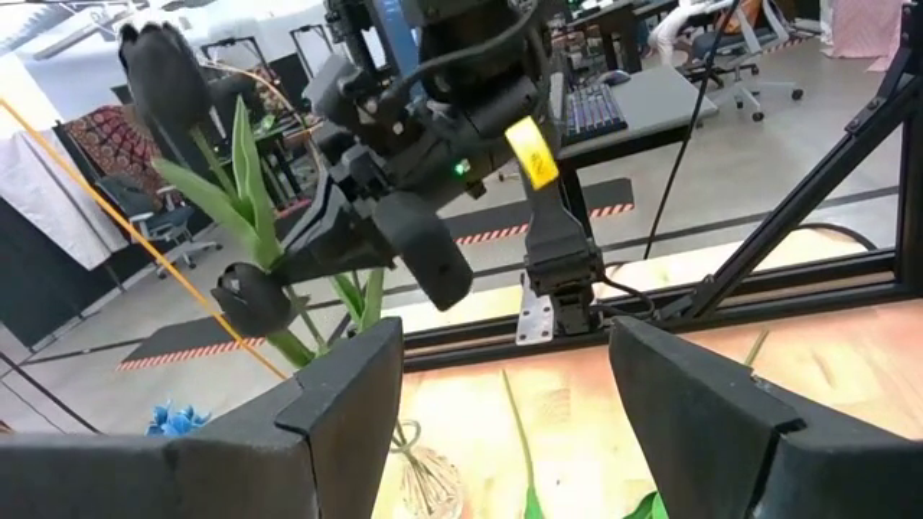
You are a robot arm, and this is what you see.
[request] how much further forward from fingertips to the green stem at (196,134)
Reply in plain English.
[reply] The axial distance from the jaws to the green stem at (196,134) is 145 millimetres.
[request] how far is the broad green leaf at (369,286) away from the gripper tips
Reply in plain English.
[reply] Measured from the fingertips, the broad green leaf at (369,286) is 271 millimetres away.
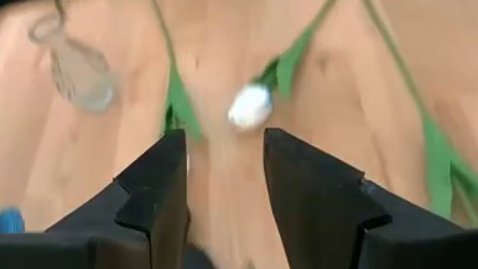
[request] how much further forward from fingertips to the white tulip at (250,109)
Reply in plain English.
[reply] The axial distance from the jaws to the white tulip at (250,109) is 232 millimetres.
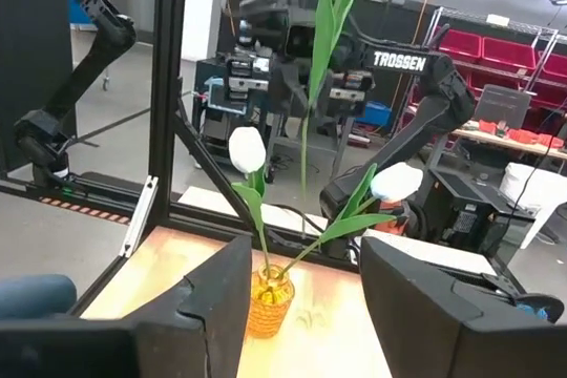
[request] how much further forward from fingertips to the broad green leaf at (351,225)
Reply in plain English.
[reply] The axial distance from the jaws to the broad green leaf at (351,225) is 230 millimetres.
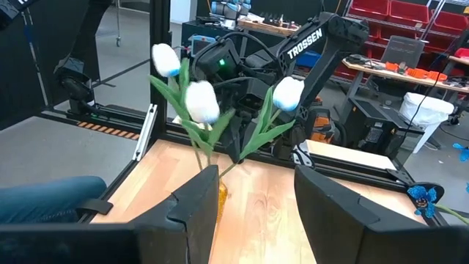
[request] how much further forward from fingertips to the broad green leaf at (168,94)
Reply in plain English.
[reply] The axial distance from the jaws to the broad green leaf at (168,94) is 257 millimetres.
